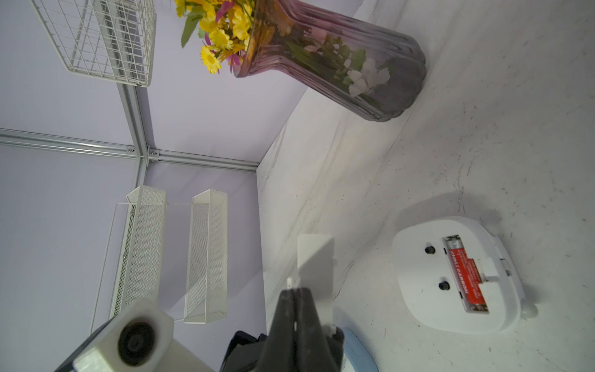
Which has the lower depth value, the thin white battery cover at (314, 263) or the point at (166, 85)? thin white battery cover at (314, 263)
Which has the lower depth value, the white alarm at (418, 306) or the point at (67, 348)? white alarm at (418, 306)
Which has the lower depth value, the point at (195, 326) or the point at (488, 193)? point at (488, 193)
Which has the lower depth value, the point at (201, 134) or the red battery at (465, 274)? red battery at (465, 274)
